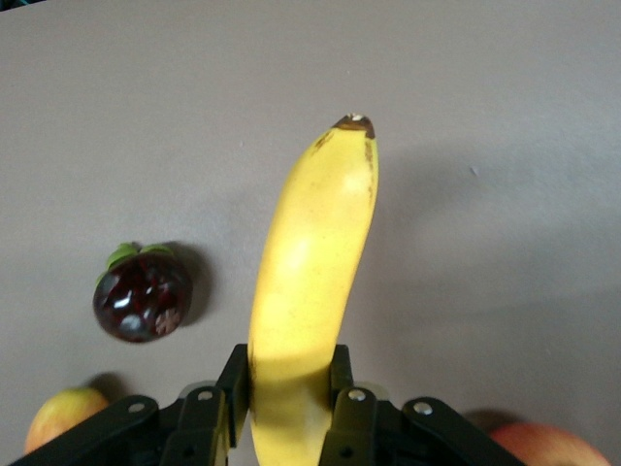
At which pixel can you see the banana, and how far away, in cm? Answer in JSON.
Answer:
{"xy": [310, 292], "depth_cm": 13.4}

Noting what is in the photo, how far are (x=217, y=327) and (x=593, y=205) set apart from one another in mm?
274

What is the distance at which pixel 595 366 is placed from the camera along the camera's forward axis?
0.834 feet

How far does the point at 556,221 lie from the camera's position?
9.93 inches

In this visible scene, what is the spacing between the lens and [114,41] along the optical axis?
0.27 meters

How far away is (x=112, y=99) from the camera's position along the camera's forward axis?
274mm

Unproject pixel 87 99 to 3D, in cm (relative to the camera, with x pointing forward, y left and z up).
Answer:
(27.6, 16.7, 10.2)

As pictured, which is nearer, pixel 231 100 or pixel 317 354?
pixel 317 354

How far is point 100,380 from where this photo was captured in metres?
0.29

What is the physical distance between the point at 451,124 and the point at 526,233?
90 mm

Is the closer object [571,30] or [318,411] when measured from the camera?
[318,411]

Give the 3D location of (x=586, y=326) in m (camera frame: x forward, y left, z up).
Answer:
(0.254, -0.186, -0.061)

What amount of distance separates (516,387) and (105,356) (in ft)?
0.99

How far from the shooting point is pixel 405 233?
0.856 ft

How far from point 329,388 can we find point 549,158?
0.713ft

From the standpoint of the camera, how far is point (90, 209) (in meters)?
0.28

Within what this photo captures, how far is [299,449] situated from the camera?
14.4cm

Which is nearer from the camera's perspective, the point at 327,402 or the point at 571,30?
the point at 327,402
